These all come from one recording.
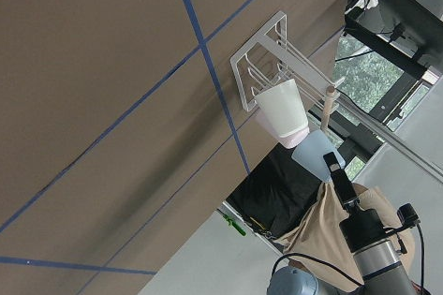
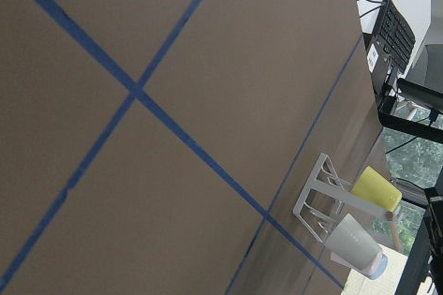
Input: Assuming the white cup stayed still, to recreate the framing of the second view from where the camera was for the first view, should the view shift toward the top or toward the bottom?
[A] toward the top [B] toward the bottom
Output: A
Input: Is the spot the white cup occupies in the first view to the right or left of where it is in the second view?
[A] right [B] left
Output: B
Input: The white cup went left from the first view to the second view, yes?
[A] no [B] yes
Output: A
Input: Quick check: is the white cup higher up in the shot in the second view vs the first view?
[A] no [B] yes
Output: A
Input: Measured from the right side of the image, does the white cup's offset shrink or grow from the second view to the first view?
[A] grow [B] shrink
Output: A
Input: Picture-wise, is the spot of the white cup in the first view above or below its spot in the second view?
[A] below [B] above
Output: B
